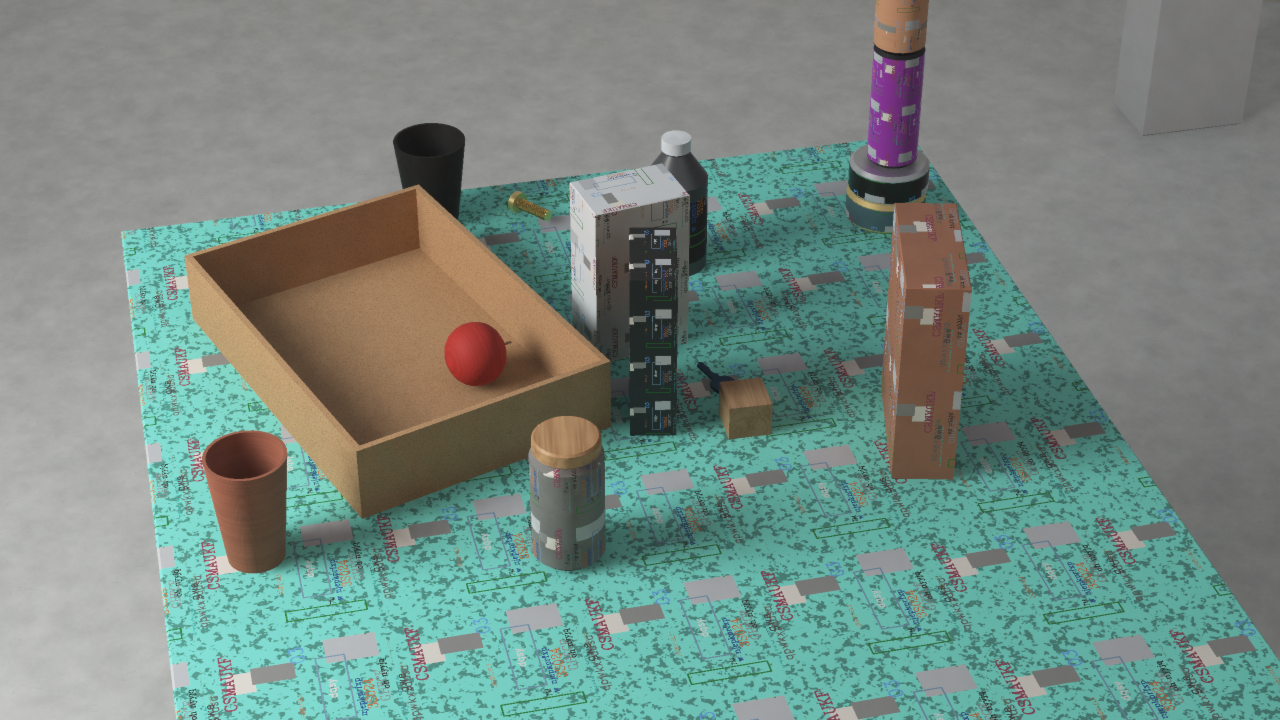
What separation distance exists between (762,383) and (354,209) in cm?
48.1

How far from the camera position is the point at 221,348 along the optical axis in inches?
88.78

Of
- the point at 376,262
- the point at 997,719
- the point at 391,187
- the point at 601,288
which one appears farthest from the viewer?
the point at 391,187

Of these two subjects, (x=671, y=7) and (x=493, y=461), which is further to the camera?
(x=671, y=7)

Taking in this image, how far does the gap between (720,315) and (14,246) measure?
186.7cm

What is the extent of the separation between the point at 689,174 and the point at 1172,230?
1.75 meters

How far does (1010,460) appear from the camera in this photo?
2.12 metres

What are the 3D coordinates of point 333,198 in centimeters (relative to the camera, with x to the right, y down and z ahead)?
(-52.4, -27.6, 393.1)

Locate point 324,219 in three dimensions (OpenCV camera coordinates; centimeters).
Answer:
(-32.0, -14.2, 232.9)

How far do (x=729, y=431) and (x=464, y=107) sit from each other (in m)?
2.17

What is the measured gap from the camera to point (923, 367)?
2021 mm

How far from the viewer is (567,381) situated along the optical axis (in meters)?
2.10

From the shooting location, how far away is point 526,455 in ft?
6.94

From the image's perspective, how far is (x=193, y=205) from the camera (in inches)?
154.01

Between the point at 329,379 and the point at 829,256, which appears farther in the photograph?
the point at 829,256

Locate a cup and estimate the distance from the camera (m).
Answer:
(249,497), 1.925 m

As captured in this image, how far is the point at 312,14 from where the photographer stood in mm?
4513

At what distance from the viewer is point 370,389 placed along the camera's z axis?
2.20 meters
